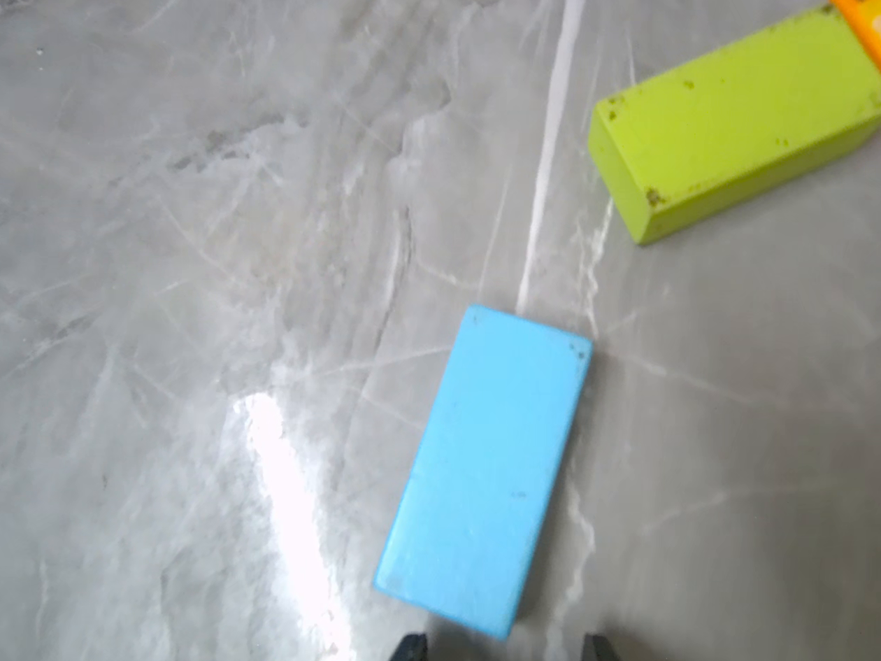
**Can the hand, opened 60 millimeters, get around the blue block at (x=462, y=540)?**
yep

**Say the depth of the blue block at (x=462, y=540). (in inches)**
Roughly 3.6 inches from the viewpoint.

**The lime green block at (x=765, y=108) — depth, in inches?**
It's 4.2 inches away.

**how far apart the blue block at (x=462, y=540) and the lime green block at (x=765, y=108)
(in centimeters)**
roughly 11.0 centimeters

